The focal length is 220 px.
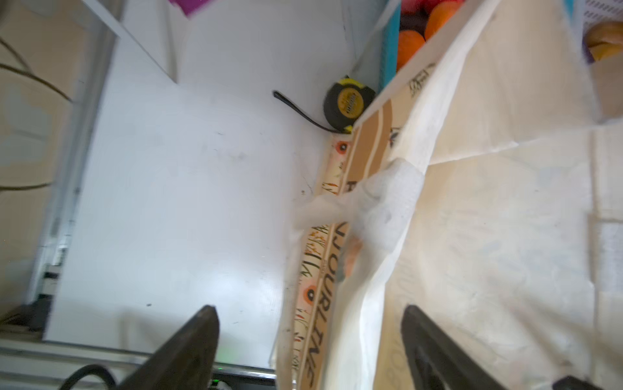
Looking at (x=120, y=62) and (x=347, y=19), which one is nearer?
(x=120, y=62)

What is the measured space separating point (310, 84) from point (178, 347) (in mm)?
357

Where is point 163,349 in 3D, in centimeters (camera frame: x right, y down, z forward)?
(-4.6, 4.5, 6.8)

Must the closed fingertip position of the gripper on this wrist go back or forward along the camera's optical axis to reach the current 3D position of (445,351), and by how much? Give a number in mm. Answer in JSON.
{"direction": "back", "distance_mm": 27}

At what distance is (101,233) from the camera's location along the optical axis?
30.7cm

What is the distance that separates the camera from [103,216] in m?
0.308

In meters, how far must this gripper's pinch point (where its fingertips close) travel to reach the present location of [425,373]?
0.046

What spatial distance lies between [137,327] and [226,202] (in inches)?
8.14

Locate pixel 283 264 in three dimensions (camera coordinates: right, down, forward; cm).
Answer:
(-4.3, 10.5, 34.8)

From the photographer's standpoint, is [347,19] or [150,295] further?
[347,19]

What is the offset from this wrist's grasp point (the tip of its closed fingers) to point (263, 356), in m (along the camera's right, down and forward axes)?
(-0.073, 0.187, 0.248)

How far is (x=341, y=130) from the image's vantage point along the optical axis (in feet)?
1.132

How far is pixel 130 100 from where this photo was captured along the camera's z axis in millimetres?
315

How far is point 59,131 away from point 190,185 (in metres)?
0.200

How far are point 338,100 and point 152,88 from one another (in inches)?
10.82

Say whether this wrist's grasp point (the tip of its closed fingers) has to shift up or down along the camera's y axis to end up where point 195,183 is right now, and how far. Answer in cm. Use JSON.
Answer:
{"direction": "up", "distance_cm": 6.6}

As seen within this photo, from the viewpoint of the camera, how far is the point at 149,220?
31.6 centimetres

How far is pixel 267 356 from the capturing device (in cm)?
34.3

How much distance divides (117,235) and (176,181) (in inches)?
4.18

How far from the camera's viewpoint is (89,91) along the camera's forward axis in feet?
1.059

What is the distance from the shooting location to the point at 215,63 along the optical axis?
334mm

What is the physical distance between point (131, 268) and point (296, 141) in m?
0.298

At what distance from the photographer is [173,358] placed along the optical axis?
65 millimetres

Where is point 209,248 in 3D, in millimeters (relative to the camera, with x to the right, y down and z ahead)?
(-153, 76, 330)
